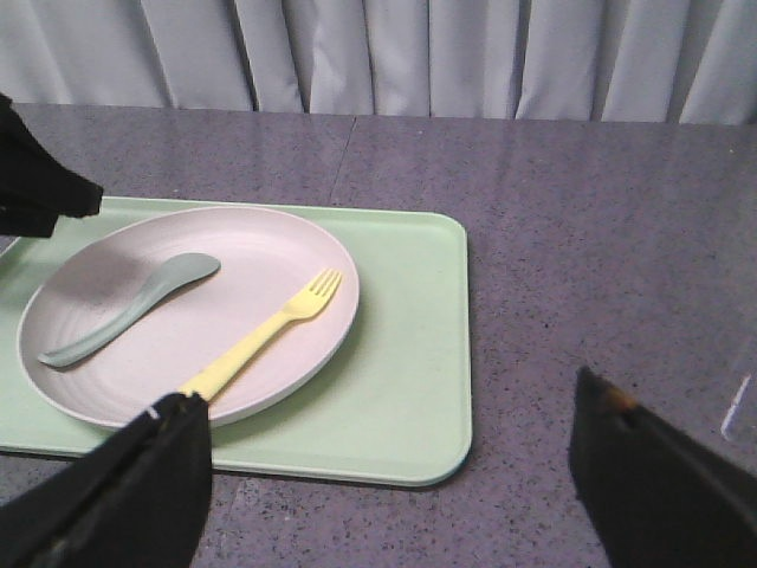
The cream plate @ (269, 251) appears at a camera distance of 18.8 inches.
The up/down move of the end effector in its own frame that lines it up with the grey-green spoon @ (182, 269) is 3.3 inches down.
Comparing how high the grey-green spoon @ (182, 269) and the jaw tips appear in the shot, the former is higher.
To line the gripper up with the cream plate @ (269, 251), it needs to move 3.6 inches left.
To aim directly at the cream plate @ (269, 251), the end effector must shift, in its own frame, down.
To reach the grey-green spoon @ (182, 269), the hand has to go left.
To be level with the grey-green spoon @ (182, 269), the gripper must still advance 12.6 inches.
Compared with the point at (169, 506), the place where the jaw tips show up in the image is higher.
